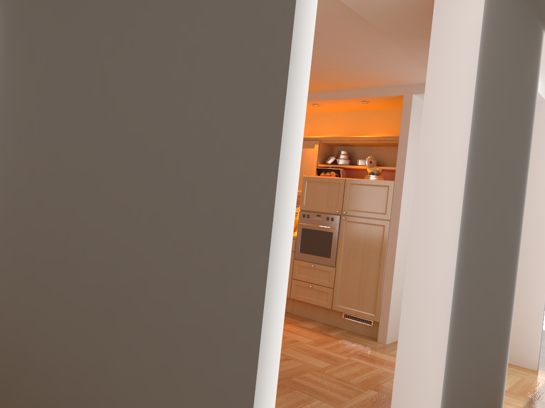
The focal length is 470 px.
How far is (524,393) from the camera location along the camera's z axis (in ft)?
12.7

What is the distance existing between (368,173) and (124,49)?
387cm

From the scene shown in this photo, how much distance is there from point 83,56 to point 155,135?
2.29 ft

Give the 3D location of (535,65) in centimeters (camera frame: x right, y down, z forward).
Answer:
(173, -92, 311)

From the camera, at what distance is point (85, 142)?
2042 mm

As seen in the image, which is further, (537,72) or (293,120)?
(537,72)

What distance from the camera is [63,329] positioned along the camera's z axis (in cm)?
207

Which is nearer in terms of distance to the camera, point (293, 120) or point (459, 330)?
point (293, 120)

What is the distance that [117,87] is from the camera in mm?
1901

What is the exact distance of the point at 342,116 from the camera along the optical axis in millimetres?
6095

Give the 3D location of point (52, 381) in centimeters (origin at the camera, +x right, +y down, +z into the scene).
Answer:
(-98, 79, 210)

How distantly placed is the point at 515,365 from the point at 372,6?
373 cm

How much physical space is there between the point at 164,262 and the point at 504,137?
2108 mm

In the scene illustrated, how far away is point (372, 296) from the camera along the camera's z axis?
16.5ft

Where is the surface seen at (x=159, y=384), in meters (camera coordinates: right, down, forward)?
(-0.39, 0.62, 1.62)

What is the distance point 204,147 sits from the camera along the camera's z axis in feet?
5.06

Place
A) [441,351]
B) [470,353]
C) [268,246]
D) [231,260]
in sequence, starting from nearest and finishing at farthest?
[268,246] → [231,260] → [441,351] → [470,353]

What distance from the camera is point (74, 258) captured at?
6.69 feet

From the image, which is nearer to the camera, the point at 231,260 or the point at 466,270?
the point at 231,260

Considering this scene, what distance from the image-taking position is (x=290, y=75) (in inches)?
52.8

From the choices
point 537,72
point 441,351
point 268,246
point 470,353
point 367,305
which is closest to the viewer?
point 268,246

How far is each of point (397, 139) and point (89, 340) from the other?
4144mm

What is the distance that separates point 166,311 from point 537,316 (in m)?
4.19
